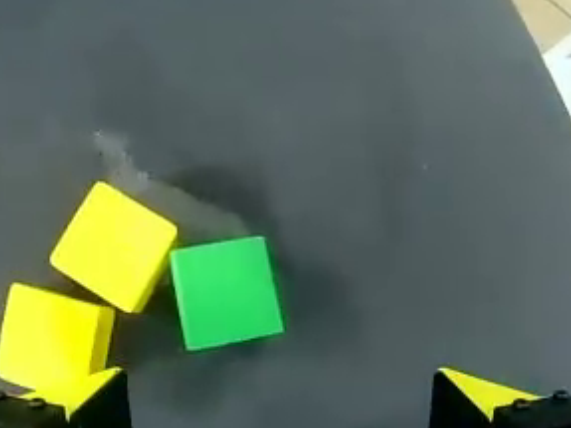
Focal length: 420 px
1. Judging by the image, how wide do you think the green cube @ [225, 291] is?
3 centimetres
